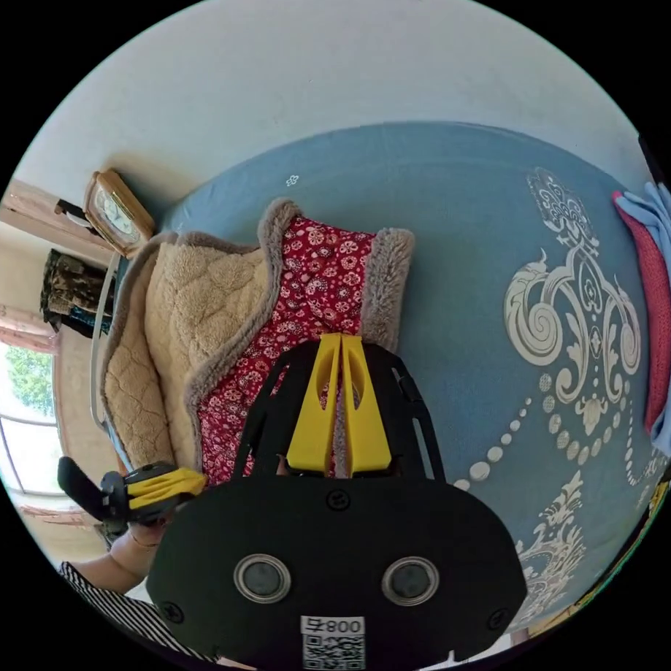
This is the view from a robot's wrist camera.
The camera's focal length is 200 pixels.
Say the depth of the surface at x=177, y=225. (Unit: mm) 369mm
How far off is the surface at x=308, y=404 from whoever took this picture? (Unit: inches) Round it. 3in
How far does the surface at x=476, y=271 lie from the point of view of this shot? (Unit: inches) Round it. 6in
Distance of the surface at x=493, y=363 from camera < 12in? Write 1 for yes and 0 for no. 1
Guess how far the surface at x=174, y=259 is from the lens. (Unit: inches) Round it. 7in
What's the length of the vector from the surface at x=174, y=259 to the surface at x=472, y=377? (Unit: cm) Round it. 31cm
